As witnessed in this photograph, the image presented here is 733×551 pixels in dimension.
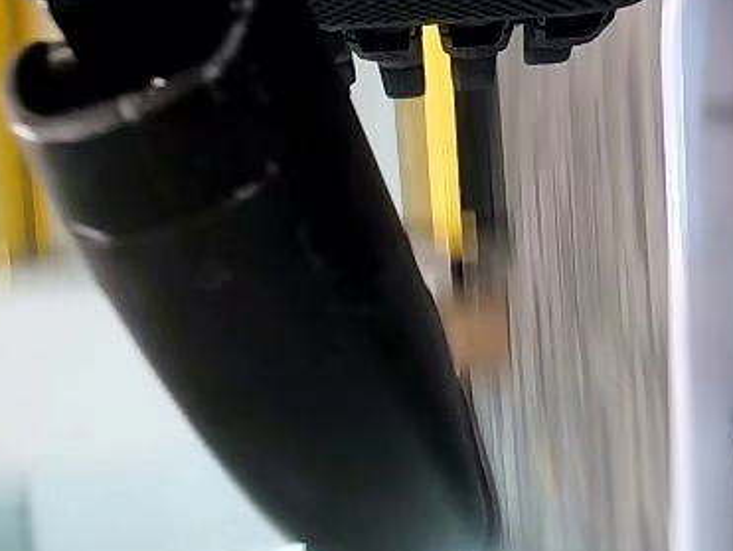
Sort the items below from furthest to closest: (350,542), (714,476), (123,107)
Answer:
(714,476)
(350,542)
(123,107)

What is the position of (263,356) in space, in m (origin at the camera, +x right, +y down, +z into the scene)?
(-0.011, 0.008, 0.064)

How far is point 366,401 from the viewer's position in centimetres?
6.9

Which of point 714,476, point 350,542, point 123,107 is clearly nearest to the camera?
point 123,107

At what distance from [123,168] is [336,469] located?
43 millimetres

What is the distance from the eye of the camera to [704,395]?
1.250 feet

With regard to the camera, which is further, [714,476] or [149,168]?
[714,476]

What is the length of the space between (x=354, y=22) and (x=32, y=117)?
0.044m

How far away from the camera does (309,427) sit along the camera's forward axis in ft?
0.231

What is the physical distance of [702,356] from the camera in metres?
0.376

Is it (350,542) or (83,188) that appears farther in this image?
(350,542)

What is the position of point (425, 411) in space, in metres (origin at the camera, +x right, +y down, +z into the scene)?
(0.007, 0.016, 0.074)

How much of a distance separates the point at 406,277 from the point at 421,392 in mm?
15

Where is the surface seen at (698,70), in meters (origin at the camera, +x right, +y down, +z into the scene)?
(0.202, -0.126, 0.342)

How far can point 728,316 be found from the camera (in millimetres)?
368

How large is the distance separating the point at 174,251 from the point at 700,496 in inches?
17.35

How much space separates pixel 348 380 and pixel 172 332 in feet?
0.063

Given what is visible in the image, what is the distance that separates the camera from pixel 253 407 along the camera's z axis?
0.225 ft

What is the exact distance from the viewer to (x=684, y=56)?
1.126 ft

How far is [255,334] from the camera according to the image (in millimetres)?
63

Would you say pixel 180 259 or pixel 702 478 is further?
pixel 702 478

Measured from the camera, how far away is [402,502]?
8.1 centimetres

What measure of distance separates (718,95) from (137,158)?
38.6cm
